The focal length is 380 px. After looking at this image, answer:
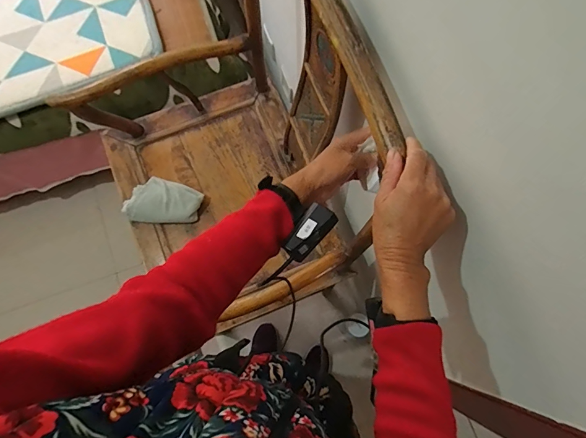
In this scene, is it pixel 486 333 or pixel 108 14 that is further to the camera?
pixel 108 14

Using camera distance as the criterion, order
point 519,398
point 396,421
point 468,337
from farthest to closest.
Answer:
1. point 468,337
2. point 519,398
3. point 396,421

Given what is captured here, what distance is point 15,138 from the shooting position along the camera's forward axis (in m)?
1.153

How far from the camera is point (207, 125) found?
1000mm

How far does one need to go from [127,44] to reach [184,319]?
1007mm

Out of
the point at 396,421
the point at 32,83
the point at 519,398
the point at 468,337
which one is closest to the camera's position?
the point at 396,421

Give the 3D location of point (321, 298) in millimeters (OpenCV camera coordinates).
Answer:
(104, 285, 1344)

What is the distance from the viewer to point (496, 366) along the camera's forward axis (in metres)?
0.456

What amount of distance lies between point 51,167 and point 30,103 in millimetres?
269

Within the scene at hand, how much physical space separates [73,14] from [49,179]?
551 millimetres

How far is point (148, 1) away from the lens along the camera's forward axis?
112.8 cm

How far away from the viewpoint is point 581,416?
330 millimetres

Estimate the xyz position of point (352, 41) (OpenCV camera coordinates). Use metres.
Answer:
(0.070, -0.206, 0.443)

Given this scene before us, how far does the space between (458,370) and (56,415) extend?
58.0 centimetres

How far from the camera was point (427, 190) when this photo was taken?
0.368 m

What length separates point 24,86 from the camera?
1.098m

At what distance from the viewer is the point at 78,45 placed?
1117mm

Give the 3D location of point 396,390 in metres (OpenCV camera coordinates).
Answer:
(0.096, 0.157, 0.339)

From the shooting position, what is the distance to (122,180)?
0.956m

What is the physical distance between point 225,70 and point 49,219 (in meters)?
0.960

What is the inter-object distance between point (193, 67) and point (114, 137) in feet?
1.097

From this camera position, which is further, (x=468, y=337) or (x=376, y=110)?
(x=468, y=337)
